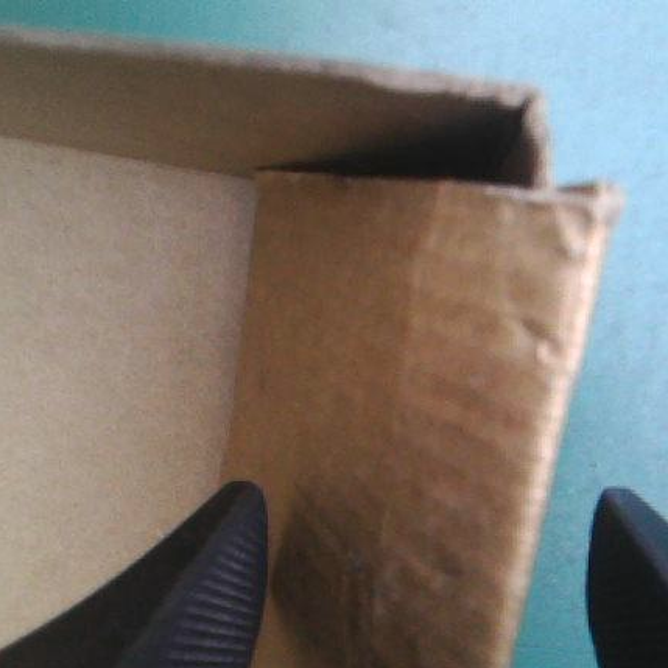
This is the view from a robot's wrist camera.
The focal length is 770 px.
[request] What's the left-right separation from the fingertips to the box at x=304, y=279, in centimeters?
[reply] 2.2 cm left
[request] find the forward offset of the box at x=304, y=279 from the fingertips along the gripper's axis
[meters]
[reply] roughly 0.030 m
